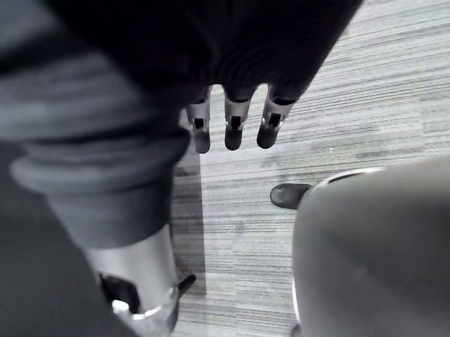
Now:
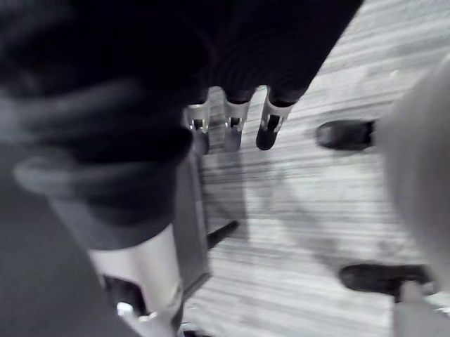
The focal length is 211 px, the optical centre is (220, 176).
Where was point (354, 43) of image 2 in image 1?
[300, 123]
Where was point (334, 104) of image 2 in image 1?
[286, 169]
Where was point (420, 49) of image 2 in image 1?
[349, 135]
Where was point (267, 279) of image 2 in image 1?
out of view
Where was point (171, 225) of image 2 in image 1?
on the gripper
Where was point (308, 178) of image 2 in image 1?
[264, 233]
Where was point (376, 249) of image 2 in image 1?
hidden
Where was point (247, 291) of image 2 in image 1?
out of view
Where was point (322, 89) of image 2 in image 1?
[276, 156]
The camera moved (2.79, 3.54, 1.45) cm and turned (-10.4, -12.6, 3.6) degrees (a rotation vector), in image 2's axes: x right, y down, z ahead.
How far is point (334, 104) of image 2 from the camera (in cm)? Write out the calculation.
In image 1: (286, 169)
Lens distortion: small
Without the rotation = (286, 169) rotated by (10.4, 12.6, -3.6) degrees = (342, 121)
Parallax in y = 121 - 104 = 17 px
Pixels from centre = 121 - 176 = -55 px
Depth = (focal length · move down - pixels from centre · move ahead) / parallax = (211 · 3.54 - (-55) · 1.45) / 17 = (746.94 - (-79.75)) / 17 = 826.69 / 17 = 48.6 cm
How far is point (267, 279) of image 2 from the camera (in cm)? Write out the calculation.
In image 1: out of view, so can't triangulate
Depth by eye ≈ 62.9 cm
